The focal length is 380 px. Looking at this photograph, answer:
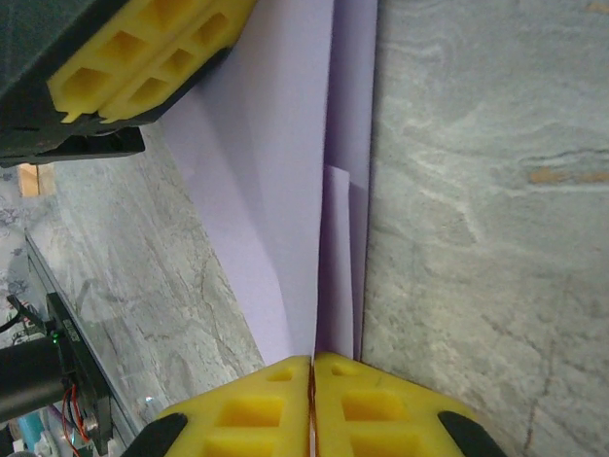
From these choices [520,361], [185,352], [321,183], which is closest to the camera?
[520,361]

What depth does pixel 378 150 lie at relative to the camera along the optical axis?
7.6cm

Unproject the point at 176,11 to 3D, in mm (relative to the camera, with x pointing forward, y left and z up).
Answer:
(78, 27, 45)

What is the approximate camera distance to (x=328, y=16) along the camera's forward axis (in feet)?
0.25

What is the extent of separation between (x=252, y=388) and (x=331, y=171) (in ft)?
0.16

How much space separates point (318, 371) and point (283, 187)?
4.5 centimetres

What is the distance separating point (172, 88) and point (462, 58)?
78 millimetres

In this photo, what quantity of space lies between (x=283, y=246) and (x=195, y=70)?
0.06m

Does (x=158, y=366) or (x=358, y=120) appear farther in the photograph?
(x=158, y=366)

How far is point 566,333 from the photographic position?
56 mm

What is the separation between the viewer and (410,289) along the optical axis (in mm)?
76

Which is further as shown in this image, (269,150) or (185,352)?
(185,352)

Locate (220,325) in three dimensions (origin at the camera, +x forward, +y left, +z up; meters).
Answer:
(0.139, 0.031, -0.035)

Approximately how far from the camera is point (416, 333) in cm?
7.6

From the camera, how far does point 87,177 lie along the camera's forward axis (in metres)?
0.25

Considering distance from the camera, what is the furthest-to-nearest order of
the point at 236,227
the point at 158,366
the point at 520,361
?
1. the point at 158,366
2. the point at 236,227
3. the point at 520,361

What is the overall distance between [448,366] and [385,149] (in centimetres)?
4.3

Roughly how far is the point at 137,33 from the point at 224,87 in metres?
0.04

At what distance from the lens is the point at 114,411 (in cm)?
29.7

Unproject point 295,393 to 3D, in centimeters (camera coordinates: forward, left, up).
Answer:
(7.1, 0.2, -3.1)

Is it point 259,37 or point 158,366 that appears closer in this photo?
point 259,37

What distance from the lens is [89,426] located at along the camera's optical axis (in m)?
0.31

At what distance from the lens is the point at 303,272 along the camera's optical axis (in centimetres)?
9.7
